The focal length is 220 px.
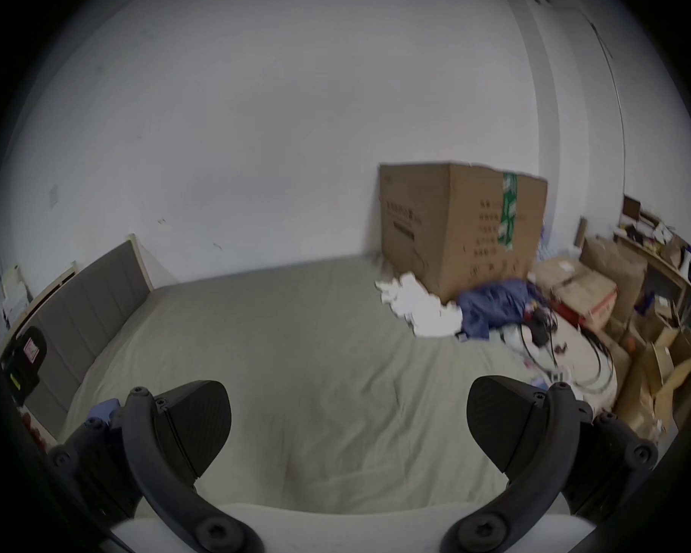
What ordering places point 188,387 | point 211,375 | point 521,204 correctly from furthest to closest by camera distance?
point 521,204 → point 211,375 → point 188,387

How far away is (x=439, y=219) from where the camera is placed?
0.599 meters

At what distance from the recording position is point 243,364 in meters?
0.546

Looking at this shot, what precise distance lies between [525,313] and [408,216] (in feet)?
1.888

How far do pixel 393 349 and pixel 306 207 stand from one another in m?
0.817

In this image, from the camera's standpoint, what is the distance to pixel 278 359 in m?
0.564

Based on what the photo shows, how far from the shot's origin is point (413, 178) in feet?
2.316

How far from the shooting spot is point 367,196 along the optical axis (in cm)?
108.8

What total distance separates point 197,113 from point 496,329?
1.606 meters

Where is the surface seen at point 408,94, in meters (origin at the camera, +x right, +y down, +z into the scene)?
(0.327, -0.965, 0.838)

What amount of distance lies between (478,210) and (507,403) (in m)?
0.651

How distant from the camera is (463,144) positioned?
1000 millimetres

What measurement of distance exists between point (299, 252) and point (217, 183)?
1.912 feet

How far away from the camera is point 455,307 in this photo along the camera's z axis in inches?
24.90

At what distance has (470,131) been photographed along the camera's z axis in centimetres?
95.9

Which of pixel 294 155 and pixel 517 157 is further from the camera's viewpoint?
pixel 517 157

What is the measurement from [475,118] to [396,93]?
0.537 m

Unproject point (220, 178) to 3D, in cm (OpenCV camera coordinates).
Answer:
(-63.8, -49.6, 90.4)

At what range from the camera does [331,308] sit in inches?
30.25

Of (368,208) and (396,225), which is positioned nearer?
(396,225)

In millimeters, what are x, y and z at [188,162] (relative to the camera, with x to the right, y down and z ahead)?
(-821, -584, 822)

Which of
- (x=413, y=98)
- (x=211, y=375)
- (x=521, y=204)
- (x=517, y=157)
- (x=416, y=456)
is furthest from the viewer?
(x=517, y=157)

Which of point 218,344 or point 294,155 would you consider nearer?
point 218,344
